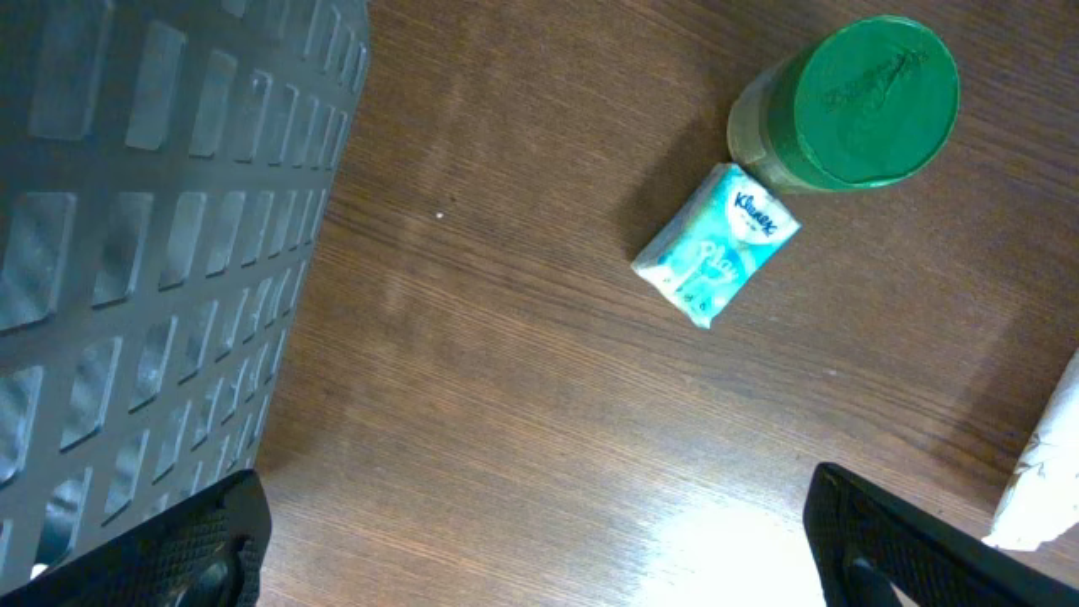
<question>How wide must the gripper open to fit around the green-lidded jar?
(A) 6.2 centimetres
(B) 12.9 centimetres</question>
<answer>(A)</answer>
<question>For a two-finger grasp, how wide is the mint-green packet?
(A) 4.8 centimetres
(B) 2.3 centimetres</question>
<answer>(A)</answer>
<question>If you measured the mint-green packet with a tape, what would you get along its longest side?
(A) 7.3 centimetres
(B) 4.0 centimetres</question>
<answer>(A)</answer>
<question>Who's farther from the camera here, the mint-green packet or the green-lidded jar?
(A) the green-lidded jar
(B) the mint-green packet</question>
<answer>(B)</answer>
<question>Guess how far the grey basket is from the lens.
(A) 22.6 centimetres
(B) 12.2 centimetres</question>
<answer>(B)</answer>
